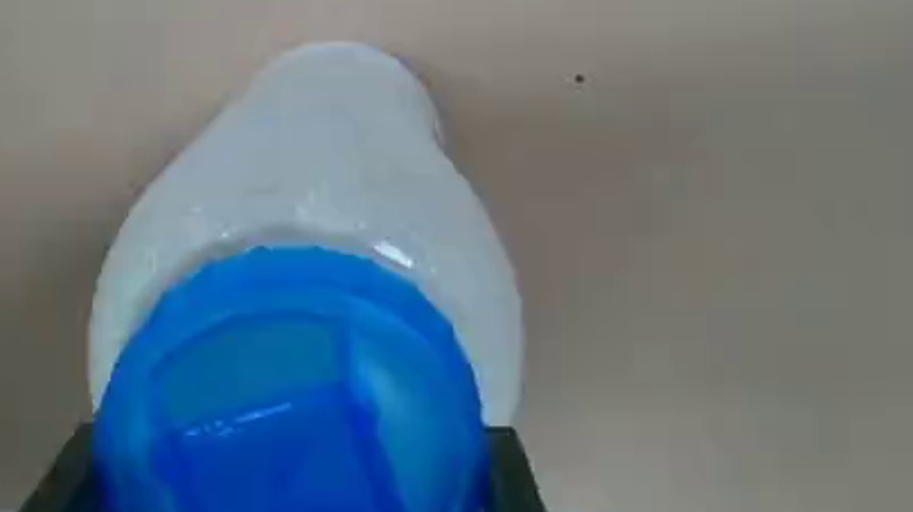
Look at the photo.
Q1. What is the distance between the camera and the bottle at 307,312? I need it in centimetres.
A1. 13.2

Q2. You're looking through the wrist camera. How would you move to aim straight at the bottle at 307,312? I need it in centimetres.
A2. 0.2 right and 3.3 up

Q3. Are the gripper fingertips closer than 8 centimetres to the blue cap at 291,434?
A3. yes

